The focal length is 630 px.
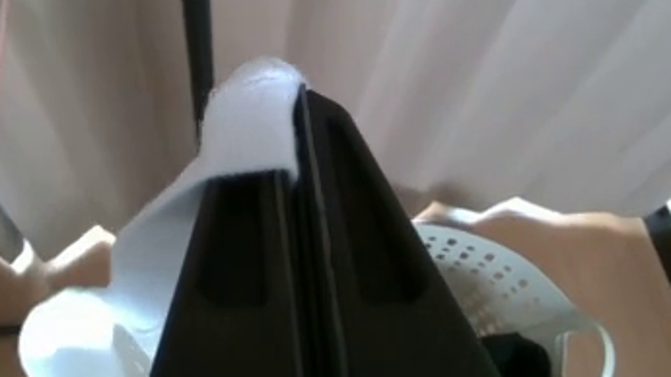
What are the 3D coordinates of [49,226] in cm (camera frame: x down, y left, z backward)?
(8.0, 58.6, -123.7)

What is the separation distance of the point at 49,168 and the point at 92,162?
98 mm

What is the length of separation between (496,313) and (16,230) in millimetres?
983

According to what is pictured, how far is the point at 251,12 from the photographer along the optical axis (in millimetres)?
795

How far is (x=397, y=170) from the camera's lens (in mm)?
1256

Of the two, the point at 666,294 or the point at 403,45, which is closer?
the point at 403,45

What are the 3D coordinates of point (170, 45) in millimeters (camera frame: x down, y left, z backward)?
(-194, 225, -826)

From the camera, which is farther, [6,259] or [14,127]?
[6,259]

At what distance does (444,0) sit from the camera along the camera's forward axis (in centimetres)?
82.6

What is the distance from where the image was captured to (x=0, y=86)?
84.7cm

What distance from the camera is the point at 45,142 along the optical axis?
1008 millimetres

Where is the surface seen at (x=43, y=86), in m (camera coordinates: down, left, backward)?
(-0.145, 0.418, -0.848)

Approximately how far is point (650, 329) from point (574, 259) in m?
0.21

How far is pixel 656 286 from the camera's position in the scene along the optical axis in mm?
1595

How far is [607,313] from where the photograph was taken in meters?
1.54

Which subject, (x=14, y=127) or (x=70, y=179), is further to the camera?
(x=70, y=179)

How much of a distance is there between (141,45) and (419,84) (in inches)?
16.93

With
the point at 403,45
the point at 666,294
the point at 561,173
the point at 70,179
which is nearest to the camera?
the point at 403,45

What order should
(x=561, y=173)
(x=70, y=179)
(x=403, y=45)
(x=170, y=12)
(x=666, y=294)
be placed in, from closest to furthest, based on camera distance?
(x=170, y=12) < (x=403, y=45) < (x=70, y=179) < (x=561, y=173) < (x=666, y=294)

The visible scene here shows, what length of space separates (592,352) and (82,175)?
45.34 inches

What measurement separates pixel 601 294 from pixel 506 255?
47.6 cm

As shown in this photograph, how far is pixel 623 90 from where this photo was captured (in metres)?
1.08

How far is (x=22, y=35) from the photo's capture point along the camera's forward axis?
749mm
